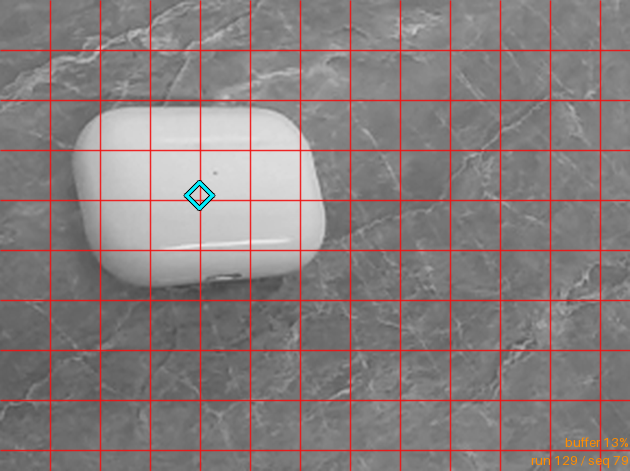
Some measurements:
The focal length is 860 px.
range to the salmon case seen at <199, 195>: 20.3 cm
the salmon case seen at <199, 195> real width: 5.9 cm
